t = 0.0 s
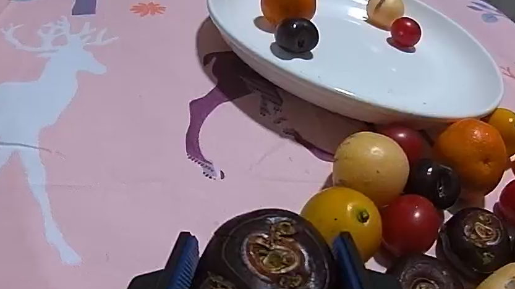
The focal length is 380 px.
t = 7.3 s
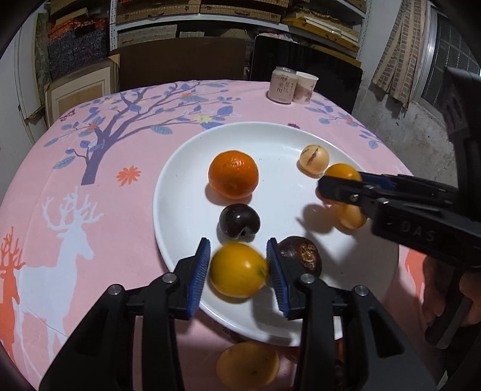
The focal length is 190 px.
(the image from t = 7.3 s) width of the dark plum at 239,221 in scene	33 mm
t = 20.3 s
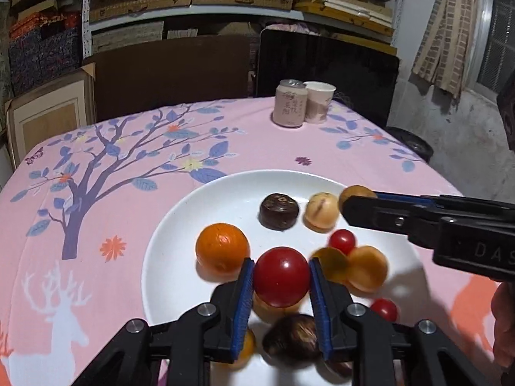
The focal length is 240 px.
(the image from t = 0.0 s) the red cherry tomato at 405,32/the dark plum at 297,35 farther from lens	The red cherry tomato
